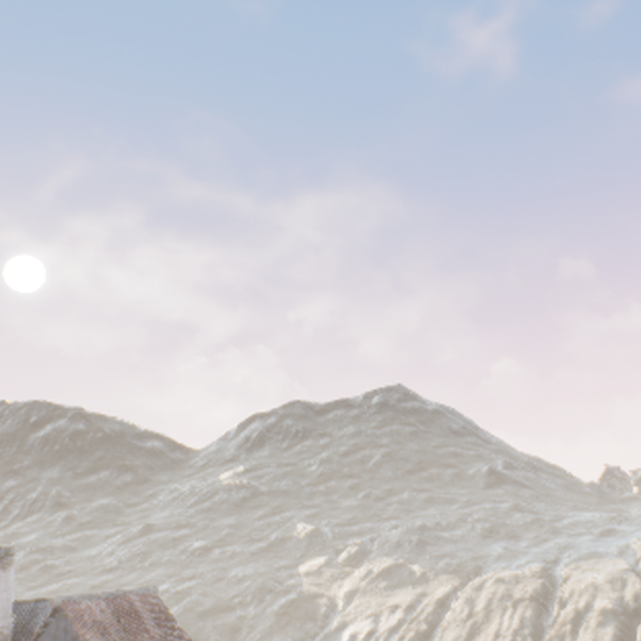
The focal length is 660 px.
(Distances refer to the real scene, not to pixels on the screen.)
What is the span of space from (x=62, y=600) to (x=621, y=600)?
43772 mm

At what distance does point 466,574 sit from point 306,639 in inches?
727

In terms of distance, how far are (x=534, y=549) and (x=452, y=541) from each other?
10188mm

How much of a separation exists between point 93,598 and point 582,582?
44305 mm

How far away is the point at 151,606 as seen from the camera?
3055cm

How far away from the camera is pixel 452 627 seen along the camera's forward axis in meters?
54.1

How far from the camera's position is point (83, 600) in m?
26.6

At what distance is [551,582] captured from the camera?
58.9 meters

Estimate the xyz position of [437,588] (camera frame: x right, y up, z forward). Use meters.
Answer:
(12.01, -26.94, 64.10)

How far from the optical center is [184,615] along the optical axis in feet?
211

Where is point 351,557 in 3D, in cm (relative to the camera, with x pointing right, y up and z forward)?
(402, -2800, 7617)

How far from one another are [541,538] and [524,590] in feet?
71.3

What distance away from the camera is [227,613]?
6487 cm

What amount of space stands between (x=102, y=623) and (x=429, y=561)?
51703 mm

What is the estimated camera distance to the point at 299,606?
63727 millimetres

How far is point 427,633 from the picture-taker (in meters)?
55.2

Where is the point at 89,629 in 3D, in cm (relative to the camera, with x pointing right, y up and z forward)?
(-853, -1176, 2531)

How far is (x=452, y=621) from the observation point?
55.0 metres
